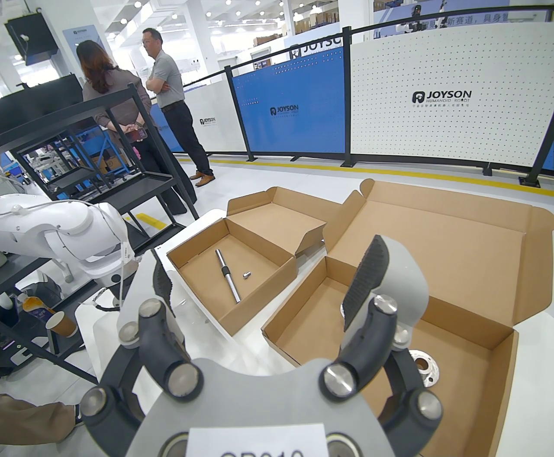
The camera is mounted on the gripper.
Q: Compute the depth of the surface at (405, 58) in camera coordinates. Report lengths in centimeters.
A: 143.7 centimeters or so.
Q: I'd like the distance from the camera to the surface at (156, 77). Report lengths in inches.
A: About 67.7 inches from the camera.
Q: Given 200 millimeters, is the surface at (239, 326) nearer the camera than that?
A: nope
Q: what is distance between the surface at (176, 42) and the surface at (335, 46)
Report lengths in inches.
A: Estimated: 118.6 inches.
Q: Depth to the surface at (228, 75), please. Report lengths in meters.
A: Around 2.364 meters.
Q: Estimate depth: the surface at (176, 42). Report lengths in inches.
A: I'd say 129.2 inches.
